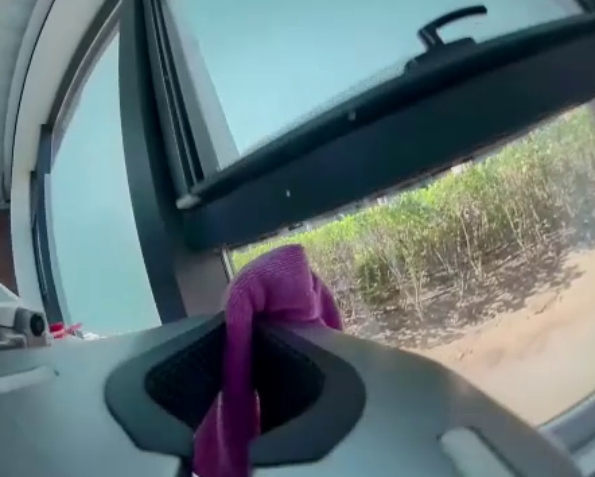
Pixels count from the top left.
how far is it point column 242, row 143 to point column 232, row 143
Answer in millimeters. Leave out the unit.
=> 21
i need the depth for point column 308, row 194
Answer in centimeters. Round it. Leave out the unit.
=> 24
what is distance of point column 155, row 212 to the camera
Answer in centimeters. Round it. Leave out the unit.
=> 25
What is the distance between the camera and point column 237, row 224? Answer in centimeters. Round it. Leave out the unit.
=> 27
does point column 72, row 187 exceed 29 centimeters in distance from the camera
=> Yes.
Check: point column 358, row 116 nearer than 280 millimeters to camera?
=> Yes.
